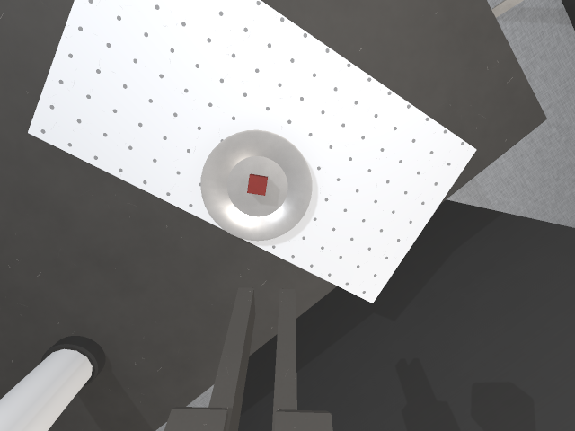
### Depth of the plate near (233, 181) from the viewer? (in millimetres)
roughly 380 millimetres

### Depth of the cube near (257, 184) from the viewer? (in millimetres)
roughly 357 millimetres

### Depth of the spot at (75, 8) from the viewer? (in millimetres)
roughly 320 millimetres

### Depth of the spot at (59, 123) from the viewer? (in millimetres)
roughly 348 millimetres

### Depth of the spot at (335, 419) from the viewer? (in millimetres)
roughly 555 millimetres

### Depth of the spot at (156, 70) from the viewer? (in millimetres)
roughly 343 millimetres

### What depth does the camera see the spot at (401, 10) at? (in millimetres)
roughly 352 millimetres

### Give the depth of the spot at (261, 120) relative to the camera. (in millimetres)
roughly 368 millimetres

